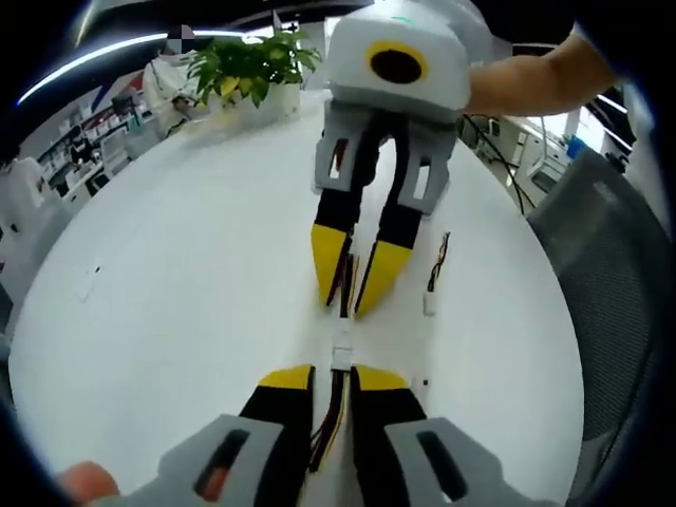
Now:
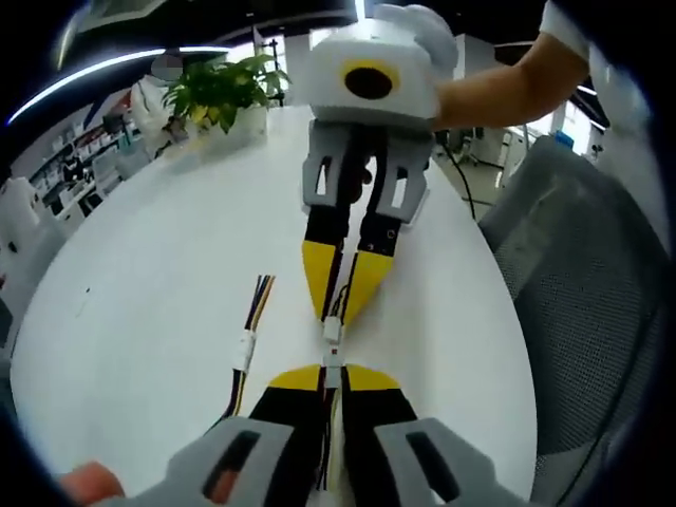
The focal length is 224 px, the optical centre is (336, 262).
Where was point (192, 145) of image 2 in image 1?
[216, 119]
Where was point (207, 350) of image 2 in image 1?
[279, 351]
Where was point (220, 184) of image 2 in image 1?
[256, 157]
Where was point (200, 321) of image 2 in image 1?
[262, 314]
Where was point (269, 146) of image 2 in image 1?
[302, 125]
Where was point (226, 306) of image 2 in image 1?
[298, 294]
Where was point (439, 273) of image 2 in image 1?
[510, 264]
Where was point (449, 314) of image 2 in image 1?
[524, 304]
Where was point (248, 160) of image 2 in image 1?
[283, 136]
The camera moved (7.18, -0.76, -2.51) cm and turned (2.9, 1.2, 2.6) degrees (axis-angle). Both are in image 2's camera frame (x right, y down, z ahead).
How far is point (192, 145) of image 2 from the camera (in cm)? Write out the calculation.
In image 1: (216, 119)
Lens distortion: too large to triangulate
Depth by eye ≈ 49.0 cm
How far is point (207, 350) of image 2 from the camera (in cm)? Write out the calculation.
In image 1: (279, 351)
Lens distortion: too large to triangulate
Depth by eye ≈ 15.6 cm
